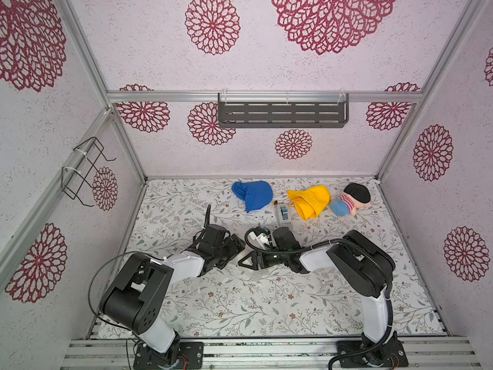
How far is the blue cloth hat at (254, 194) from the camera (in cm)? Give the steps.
Opposite edges: (248, 181), (259, 208)
Actual size ≈ 13.2 cm
Size in pixels = √((259 − 248)² + (208 − 181)²) = 29 px
Focal length ≈ 250 px
Depth = focal length × actual size ÷ size in pixels = 250 × 13.2 ÷ 29 = 113.8 cm
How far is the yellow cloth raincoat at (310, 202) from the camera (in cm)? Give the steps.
Opposite edges: (308, 187), (313, 218)
Actual size ≈ 14.4 cm
Size in pixels = √((313 − 308)² + (218 − 187)²) = 31 px
Depth = focal length × actual size ÷ size in pixels = 250 × 14.4 ÷ 31 = 116.1 cm
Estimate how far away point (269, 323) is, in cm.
81.8
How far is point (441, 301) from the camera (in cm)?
89.6
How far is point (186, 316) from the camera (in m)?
0.829
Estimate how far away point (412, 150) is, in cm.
104.7
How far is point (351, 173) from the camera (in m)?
1.278
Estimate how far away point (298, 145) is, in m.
1.155
